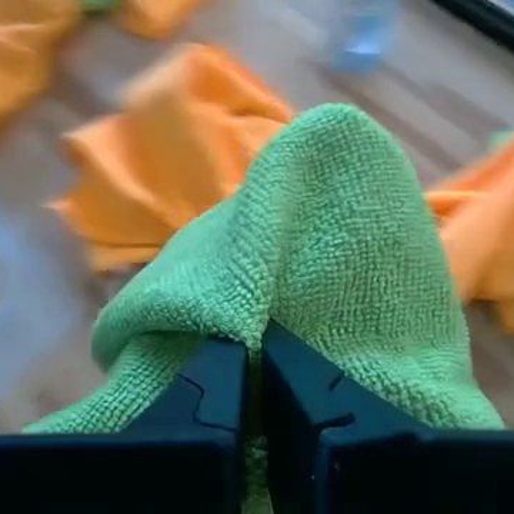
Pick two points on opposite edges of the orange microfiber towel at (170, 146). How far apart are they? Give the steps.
Physical size: about 24.3 cm
Opposite edges: (74, 227), (254, 77)
Apparent size = sqrt((254 - 74)^2 + (227 - 77)^2) = 234 px
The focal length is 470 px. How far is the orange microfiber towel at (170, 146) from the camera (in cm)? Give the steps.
Distance = focal length * physical size / apparent size = 470 * 24.3 / 234 = 48.8 cm
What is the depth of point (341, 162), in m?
0.118
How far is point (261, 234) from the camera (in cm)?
10.5
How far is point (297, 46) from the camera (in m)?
0.513
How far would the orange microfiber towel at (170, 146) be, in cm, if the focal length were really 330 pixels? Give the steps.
Distance = focal length * physical size / apparent size = 330 * 24.3 / 234 = 34.3 cm
